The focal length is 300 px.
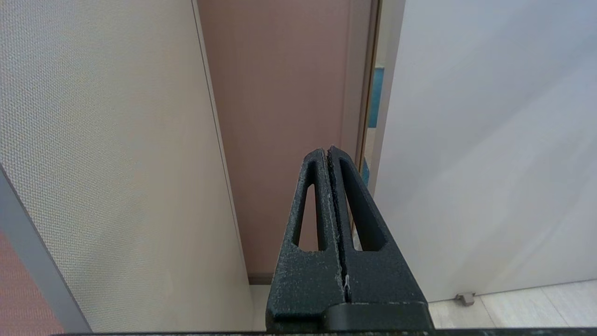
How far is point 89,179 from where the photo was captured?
0.231 meters

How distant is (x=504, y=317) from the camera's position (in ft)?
2.482

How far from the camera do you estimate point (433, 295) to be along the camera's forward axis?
2.583ft

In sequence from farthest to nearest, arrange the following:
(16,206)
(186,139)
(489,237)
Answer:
(489,237) > (186,139) > (16,206)

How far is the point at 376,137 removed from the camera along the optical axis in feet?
1.754

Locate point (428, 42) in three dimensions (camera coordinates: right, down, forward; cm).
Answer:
(18.6, -18.6, 43.0)

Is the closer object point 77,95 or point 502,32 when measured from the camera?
point 77,95

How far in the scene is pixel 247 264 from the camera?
0.881 meters

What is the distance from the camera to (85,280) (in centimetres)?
22.6

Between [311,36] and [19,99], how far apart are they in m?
0.441

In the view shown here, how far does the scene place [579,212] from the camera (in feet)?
2.056

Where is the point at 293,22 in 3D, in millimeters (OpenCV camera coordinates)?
(-9, -256, 513)

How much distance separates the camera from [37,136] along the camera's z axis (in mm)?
189

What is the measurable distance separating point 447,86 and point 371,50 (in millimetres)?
144

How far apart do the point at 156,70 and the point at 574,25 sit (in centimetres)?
55.7

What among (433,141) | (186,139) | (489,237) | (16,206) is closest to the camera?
(16,206)

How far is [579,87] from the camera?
1.542 feet

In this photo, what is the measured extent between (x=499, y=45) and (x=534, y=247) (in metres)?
0.504

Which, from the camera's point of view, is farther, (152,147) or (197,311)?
(197,311)

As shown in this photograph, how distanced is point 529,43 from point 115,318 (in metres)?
0.607

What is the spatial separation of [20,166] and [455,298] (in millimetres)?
915

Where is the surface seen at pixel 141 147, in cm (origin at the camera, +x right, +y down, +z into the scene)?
(-15.6, -2.5, 30.0)

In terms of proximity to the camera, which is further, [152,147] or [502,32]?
[502,32]
